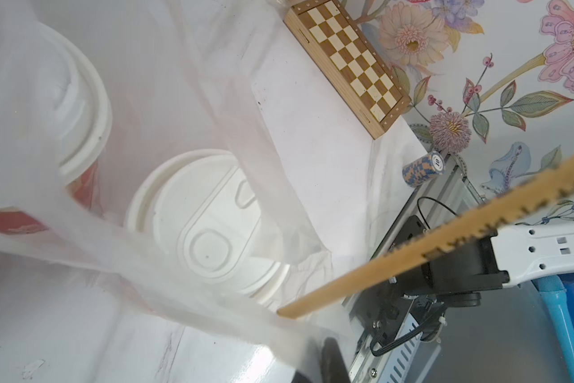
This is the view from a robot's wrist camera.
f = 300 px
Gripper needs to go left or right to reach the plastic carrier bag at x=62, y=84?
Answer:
left
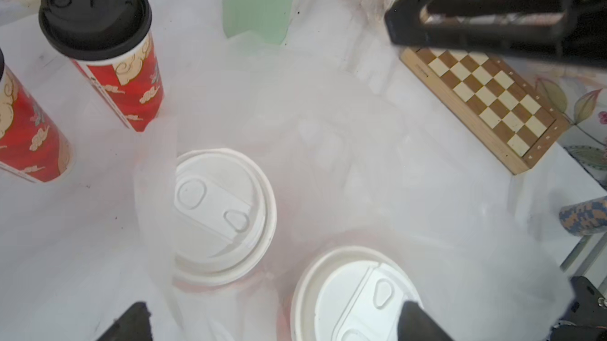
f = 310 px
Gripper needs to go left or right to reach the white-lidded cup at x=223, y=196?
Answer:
left
